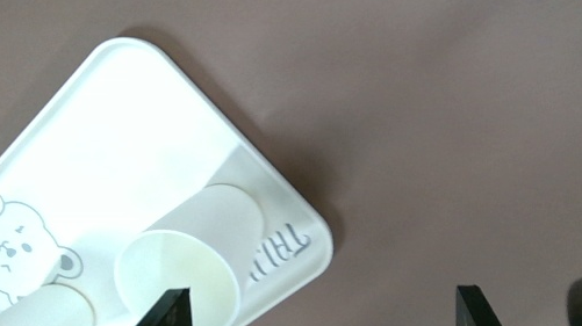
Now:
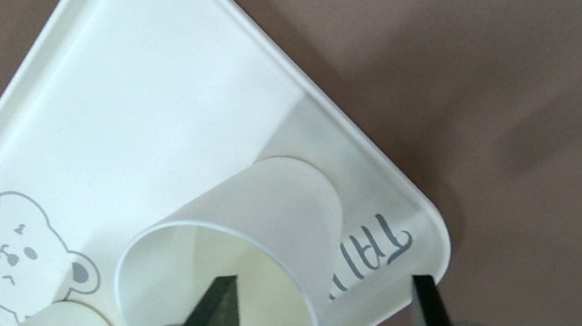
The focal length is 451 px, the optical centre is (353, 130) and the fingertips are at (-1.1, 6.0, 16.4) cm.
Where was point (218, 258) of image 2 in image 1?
[178, 251]
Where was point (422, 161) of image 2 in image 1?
[316, 190]
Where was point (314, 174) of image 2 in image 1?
[244, 196]
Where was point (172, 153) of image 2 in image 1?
[145, 179]
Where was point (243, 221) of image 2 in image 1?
[196, 230]
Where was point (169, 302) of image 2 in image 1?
[146, 279]
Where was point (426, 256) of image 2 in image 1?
[319, 252]
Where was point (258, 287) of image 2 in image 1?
[202, 270]
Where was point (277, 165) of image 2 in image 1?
[219, 190]
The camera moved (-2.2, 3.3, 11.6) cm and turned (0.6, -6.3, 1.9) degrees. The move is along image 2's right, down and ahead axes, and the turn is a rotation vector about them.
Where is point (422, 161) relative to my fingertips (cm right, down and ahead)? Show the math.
In image 1: (316, 190)
Lens distortion: small
Without the rotation = (316, 190) rotated by (-0.6, 6.3, -1.9) degrees = (368, 195)
Parallax in x = 368 - 422 = -54 px
Pixels from centre = 368 - 353 = 15 px
Depth = (focal length * move right - pixels from centre * move ahead) / parallax = (451 * (-2.2) - 15 * 11.6) / (-54) = (-992.2 - 174) / (-54) = -1166.2 / (-54) = 21.6 cm
Right of the camera = (x - centre x) * depth / focal length = (422 - 353) * 21.6 / 451 = 3.3 cm
Down from the camera = (y - centre y) * depth / focal length = (161 - 130) * 21.6 / 451 = 1.5 cm
From the fingertips = (right, down, depth) - fingertips = (3.3, 1.5, 21.6) - (-1.1, 6.0, 16.4) = (4.4, -4.5, 5.2) cm
Between the fingers? no
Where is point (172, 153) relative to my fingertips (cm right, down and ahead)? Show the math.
In image 1: (145, 179)
Lens distortion: small
Without the rotation = (145, 179) rotated by (-0.6, 6.3, -1.9) degrees = (204, 187)
Parallax in y = 187 - 153 = 34 px
Pixels from centre = 187 - 130 = 57 px
Depth = (focal length * move down - pixels from centre * move ahead) / parallax = (451 * 3.3 - 57 * 11.6) / 34 = (1488.3 - 661.2) / 34 = 827.1 / 34 = 24.3 cm
Right of the camera = (x - centre x) * depth / focal length = (172 - 353) * 24.3 / 451 = -9.8 cm
Down from the camera = (y - centre y) * depth / focal length = (153 - 130) * 24.3 / 451 = 1.2 cm
From the fingertips = (right, down, depth) - fingertips = (-9.8, 1.2, 24.3) - (-1.1, 6.0, 16.4) = (-8.7, -4.8, 7.9) cm
Between the fingers? no
